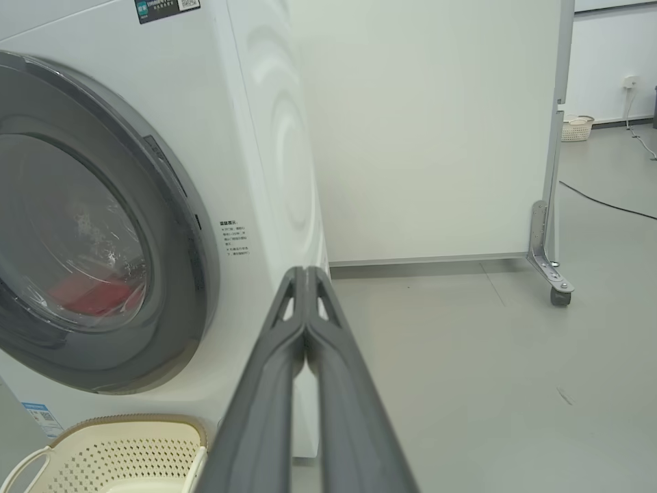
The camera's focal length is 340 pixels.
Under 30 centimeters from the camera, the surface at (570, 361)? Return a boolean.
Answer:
false
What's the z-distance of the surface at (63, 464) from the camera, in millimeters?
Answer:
472 millimeters
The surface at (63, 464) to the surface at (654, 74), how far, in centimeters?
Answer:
365.8 centimeters
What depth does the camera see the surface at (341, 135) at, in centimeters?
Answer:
89.6 centimeters
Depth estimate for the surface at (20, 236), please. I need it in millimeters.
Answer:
469 millimeters
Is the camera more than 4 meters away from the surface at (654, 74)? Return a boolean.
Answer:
false
